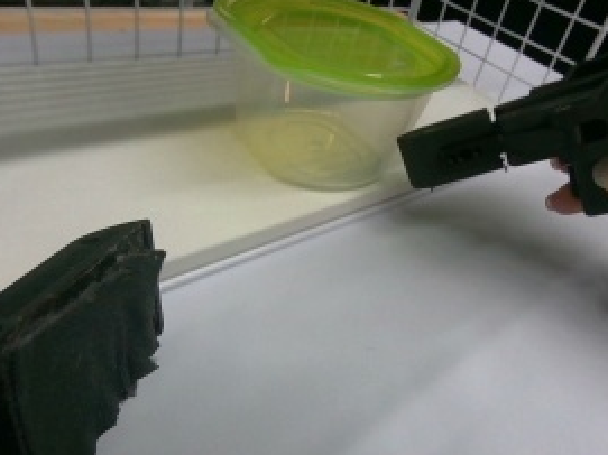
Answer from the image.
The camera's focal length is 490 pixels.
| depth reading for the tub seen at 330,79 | 18.3 centimetres |
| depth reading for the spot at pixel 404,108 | 20.5 centimetres |
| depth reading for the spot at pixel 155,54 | 30.1 centimetres |
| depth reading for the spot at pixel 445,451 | 15.6 centimetres |
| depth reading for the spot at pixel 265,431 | 15.2 centimetres |
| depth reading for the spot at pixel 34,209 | 18.4 centimetres |
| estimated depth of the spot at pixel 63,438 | 6.8 centimetres |
